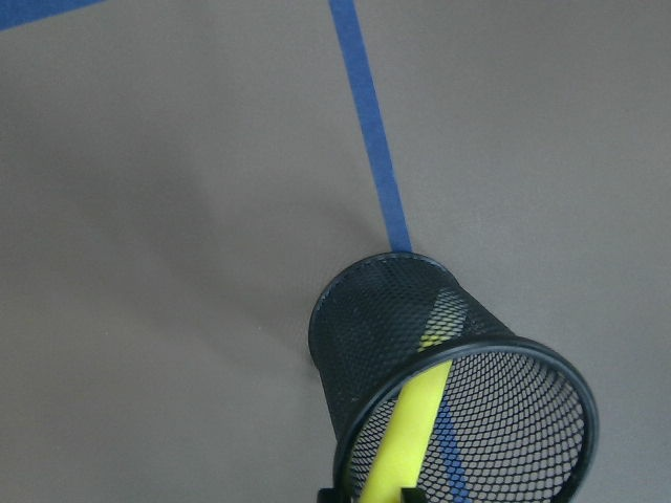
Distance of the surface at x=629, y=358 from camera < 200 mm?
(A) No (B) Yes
A
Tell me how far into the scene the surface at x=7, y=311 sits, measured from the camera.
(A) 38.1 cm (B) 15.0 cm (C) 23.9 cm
C
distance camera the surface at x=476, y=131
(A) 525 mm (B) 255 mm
B
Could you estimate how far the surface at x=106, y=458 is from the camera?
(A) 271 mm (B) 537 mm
A
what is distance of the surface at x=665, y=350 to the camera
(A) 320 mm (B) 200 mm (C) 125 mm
A
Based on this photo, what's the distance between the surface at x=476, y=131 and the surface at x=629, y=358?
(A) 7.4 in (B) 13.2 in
A
